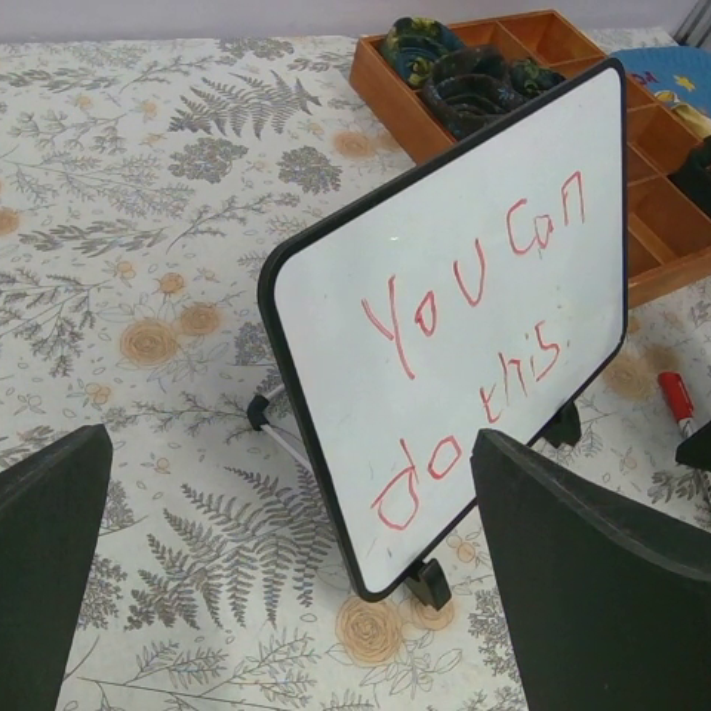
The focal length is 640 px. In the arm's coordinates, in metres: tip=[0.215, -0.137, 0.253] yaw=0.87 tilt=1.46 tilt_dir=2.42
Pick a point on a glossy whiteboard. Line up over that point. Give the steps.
Glossy whiteboard: pixel (442, 296)
Spot straight below the gripper: (241, 641)
Gap right in the image ≈ 0.085 m
Gap up in the image ≈ 0.137 m
Image right, in the arm's axes = (cos(yaw), sin(yaw)) = (cos(0.87), sin(0.87)) = (0.645, 0.764)
Image up, in the arm's axes = (-sin(yaw), cos(yaw)) = (-0.764, 0.645)
Move = gap right * image right + gap up * image up = 0.085 * (0.645, 0.764) + 0.137 * (-0.764, 0.645) = (-0.050, 0.153) m
Target = tip + move = (0.215, -0.137) + (-0.050, 0.153) = (0.165, 0.016) m
Length of the move = sqrt((-0.050)^2 + 0.153^2) = 0.161 m
Lined up before moving (within 0.02 m)? 0.161 >= 0.02, so no
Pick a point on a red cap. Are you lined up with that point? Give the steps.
Red cap: pixel (668, 378)
Spot straight below the gripper: (241, 641)
Gap right in the image ≈ 0.320 m
Gap up in the image ≈ 0.196 m
Image right, in the arm's axes = (cos(yaw), sin(yaw)) = (cos(0.87), sin(0.87)) = (0.645, 0.764)
Image up, in the arm's axes = (-sin(yaw), cos(yaw)) = (-0.764, 0.645)
Move = gap right * image right + gap up * image up = 0.320 * (0.645, 0.764) + 0.196 * (-0.764, 0.645) = (0.057, 0.371) m
Target = tip + move = (0.215, -0.137) + (0.057, 0.371) = (0.272, 0.234) m
Length of the move = sqrt(0.057^2 + 0.371^2) = 0.375 m
Lined up (within 0.02 m)? 0.375 >= 0.02, so no
